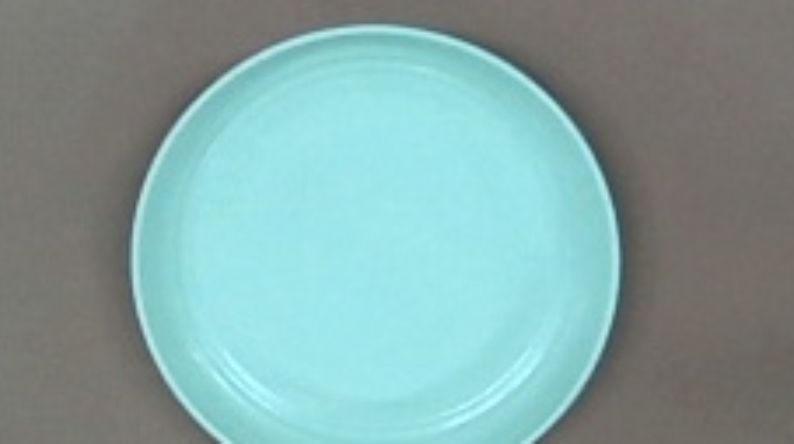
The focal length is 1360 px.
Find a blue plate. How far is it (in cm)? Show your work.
Location: (379, 215)
Edges: (134, 260), (617, 260)
Size in the image = 617 - 134 = 483 px
Real size ~ 19.7 cm
Depth = focal length * real size / size in the image = 1360 * 19.7 / 483 = 55.5 cm
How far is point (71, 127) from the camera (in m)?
0.565
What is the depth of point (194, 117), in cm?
54.0
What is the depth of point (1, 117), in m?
0.565
